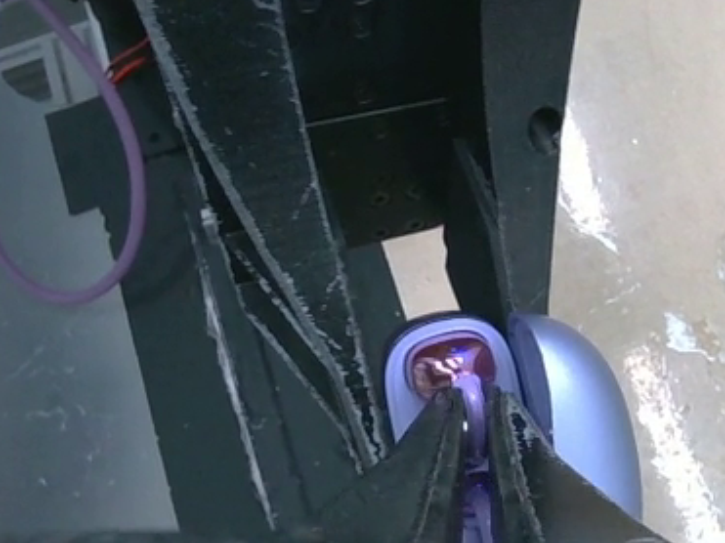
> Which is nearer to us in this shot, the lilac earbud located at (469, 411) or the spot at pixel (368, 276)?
the lilac earbud located at (469, 411)
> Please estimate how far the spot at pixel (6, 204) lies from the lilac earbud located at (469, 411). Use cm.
approx. 41.6 cm
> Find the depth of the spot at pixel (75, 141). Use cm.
approx. 48.6 cm
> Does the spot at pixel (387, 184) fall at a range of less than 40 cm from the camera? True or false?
true
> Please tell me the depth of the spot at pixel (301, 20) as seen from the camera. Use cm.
approx. 15.1 cm
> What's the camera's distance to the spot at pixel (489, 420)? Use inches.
approx. 5.5 in
